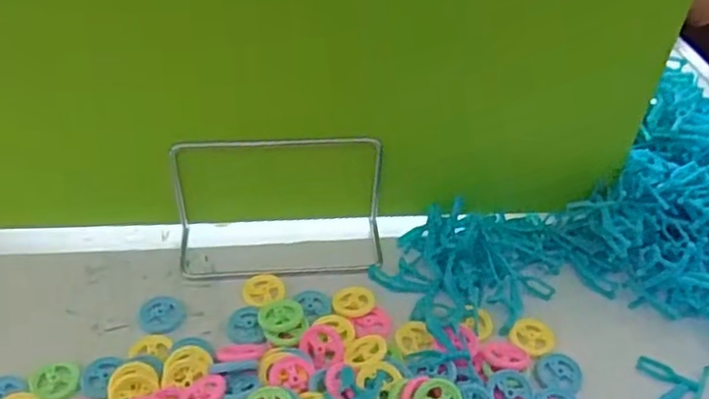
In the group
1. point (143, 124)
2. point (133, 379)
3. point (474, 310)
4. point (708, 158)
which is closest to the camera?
point (133, 379)

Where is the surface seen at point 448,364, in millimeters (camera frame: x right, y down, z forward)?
(59, 104, 422)

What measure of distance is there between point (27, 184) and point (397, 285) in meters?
0.316

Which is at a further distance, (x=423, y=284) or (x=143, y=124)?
(x=143, y=124)

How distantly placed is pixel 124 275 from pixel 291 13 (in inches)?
9.72

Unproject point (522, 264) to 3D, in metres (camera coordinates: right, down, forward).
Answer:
(0.125, 0.048, 0.495)

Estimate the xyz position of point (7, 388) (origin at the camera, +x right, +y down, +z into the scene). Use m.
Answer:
(-0.211, 0.115, 0.405)

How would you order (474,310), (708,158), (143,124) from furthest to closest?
(143,124), (708,158), (474,310)

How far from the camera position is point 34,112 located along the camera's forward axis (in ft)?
1.749

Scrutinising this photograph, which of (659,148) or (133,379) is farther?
(659,148)

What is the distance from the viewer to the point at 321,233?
1.727 feet

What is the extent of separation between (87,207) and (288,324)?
9.59 inches

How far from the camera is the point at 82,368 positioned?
419 mm

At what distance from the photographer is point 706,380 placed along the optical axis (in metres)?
0.430

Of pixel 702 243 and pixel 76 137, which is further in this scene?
pixel 76 137

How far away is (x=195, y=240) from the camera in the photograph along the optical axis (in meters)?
0.508

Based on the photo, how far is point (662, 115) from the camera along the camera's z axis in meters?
0.540

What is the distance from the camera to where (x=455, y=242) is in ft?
1.606

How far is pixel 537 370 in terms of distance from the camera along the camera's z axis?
43.8 centimetres

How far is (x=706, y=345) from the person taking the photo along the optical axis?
0.462 meters

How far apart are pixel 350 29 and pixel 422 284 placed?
0.717 ft

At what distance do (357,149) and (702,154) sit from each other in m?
0.267

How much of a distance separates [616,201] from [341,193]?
210 millimetres
